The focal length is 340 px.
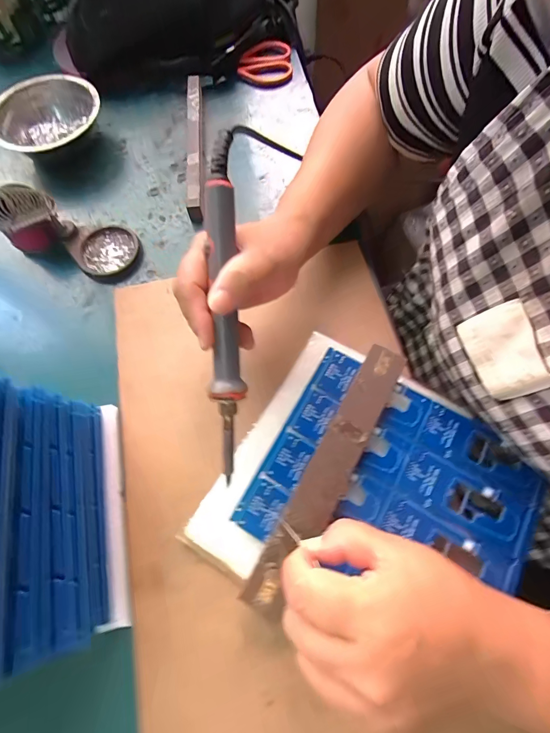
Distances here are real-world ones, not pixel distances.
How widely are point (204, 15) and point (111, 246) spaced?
30.1 centimetres

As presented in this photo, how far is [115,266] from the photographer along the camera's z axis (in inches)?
14.14

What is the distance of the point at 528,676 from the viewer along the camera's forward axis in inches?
6.00

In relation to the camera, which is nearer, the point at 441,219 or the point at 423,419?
the point at 441,219

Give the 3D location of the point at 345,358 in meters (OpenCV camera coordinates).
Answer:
(0.061, -0.007, 0.291)

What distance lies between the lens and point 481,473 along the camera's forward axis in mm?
254

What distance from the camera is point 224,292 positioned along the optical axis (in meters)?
0.199

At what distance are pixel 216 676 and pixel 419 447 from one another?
221 mm

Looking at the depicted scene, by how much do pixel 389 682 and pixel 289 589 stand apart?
2.17 inches

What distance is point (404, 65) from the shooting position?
251mm

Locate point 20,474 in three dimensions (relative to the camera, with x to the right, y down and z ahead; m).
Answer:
(-0.160, 0.068, 0.210)

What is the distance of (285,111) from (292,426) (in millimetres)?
397

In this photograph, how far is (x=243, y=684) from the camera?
0.234m

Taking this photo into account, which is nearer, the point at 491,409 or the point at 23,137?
the point at 491,409

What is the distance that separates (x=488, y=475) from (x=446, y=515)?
45 mm

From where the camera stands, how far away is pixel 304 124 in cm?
42.1

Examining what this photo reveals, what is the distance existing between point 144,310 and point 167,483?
0.549 ft

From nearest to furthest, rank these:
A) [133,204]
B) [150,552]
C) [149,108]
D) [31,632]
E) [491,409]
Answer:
[31,632] → [491,409] → [150,552] → [133,204] → [149,108]

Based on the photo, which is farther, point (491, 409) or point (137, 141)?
point (137, 141)

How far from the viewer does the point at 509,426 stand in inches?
8.68

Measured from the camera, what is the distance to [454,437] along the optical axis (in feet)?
0.864

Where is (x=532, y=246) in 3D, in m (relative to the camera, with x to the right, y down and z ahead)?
(0.151, -0.070, 0.197)

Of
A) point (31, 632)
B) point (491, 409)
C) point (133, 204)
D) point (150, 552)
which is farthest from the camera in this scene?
point (133, 204)
